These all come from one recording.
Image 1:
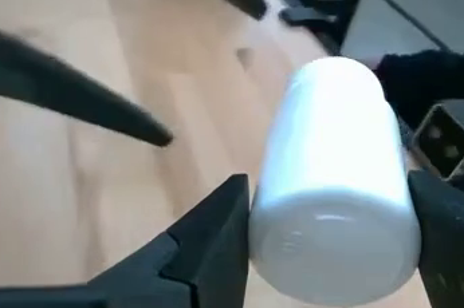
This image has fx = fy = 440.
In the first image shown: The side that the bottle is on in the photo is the right.
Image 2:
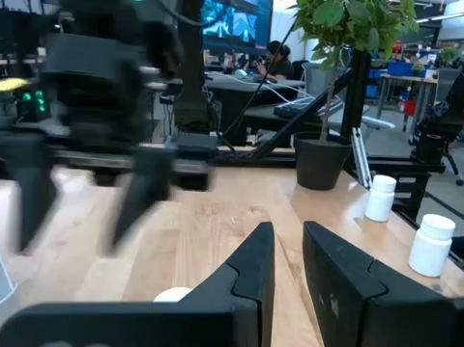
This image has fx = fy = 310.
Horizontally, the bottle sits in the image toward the right.
